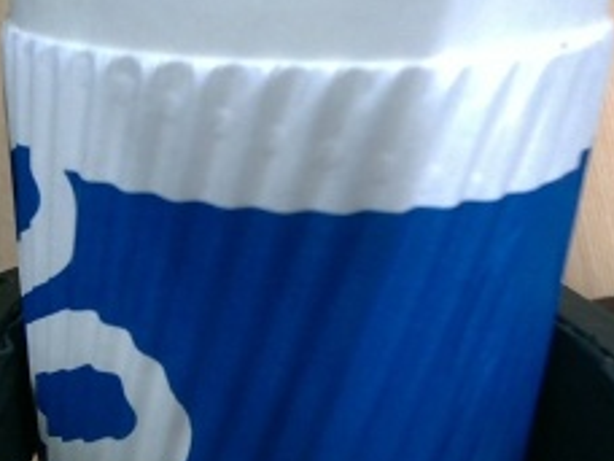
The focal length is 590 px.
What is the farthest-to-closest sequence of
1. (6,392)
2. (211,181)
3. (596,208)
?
(596,208) → (6,392) → (211,181)

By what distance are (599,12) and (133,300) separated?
0.049 meters

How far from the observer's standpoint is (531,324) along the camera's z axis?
65 millimetres

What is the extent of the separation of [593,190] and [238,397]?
0.218m

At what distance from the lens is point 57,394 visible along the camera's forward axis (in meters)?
0.062

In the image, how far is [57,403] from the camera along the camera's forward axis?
2.45 inches

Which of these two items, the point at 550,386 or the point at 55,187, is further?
the point at 550,386

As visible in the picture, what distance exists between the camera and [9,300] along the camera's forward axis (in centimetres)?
7.5

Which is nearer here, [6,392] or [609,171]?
[6,392]

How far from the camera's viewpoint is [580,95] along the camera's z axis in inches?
2.24

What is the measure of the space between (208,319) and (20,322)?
0.119ft

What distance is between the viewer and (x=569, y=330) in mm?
79

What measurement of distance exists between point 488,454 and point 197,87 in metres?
0.050

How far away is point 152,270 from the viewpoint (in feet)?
0.169

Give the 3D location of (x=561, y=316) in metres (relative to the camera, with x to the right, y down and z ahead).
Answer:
(0.032, 0.011, 0.081)

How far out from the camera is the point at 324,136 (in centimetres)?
4.7

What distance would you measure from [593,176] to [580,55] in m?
0.205

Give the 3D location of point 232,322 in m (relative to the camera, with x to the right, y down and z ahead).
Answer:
(-0.007, 0.008, 0.052)

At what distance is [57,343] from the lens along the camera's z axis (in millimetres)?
59

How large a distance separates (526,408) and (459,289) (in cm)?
2.5

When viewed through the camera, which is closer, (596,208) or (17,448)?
(17,448)

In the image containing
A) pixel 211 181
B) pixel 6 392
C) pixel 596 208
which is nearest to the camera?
pixel 211 181

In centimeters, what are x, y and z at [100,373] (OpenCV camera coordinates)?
(-2.1, 1.5, 5.7)
